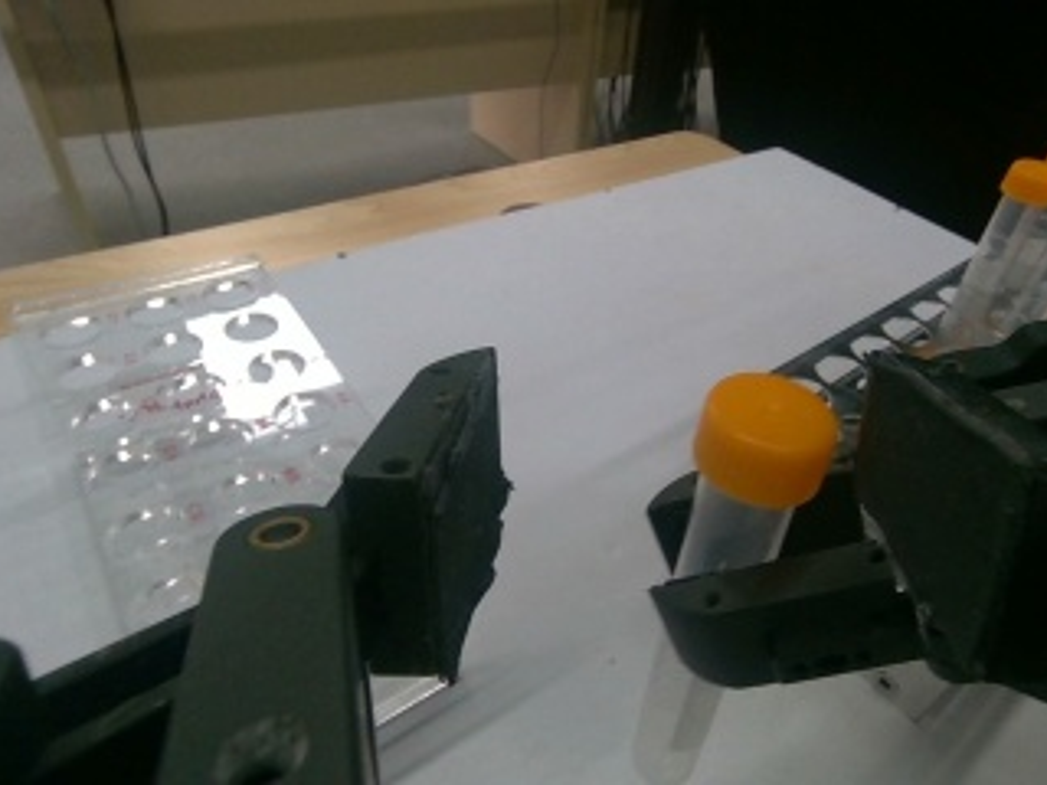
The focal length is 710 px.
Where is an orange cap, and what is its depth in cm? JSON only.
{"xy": [770, 426], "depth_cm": 11.0}
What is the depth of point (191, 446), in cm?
19.8
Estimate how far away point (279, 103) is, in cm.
141.3
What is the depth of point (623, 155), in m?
0.624
